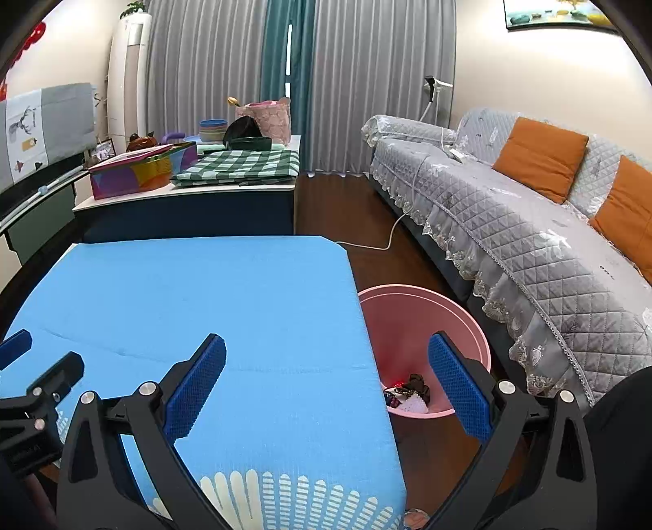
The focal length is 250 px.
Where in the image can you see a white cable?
[388,247]

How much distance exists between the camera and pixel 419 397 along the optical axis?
1.299ft

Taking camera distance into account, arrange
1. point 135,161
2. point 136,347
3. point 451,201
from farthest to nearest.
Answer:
point 451,201, point 135,161, point 136,347

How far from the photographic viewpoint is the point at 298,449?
177mm

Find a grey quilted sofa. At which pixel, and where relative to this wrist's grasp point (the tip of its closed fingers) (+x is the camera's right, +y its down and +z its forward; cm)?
[530,228], offset (46.9, -12.6, 29.9)

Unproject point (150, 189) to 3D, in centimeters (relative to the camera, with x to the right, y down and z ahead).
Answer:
(-37.9, -17.0, 42.5)

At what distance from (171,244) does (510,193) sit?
3.122 ft

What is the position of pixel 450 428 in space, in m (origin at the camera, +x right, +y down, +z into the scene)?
(0.288, 0.372, 0.441)

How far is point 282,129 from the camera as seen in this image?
86.7 centimetres

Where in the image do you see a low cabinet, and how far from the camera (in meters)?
(192, 204), 0.423 meters

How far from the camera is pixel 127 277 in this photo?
0.34 meters

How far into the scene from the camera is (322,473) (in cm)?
15.9

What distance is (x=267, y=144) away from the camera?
681 mm

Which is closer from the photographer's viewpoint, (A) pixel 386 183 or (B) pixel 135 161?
(B) pixel 135 161

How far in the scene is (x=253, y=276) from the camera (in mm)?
374

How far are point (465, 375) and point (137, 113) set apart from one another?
237.5cm

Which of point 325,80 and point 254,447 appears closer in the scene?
point 254,447

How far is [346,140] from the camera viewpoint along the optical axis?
204.6 cm

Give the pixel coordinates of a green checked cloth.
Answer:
(241, 165)

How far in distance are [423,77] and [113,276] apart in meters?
2.58

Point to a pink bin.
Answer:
(424, 322)

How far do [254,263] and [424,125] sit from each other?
1.76 m

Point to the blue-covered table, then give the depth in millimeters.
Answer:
(204, 294), 333 millimeters
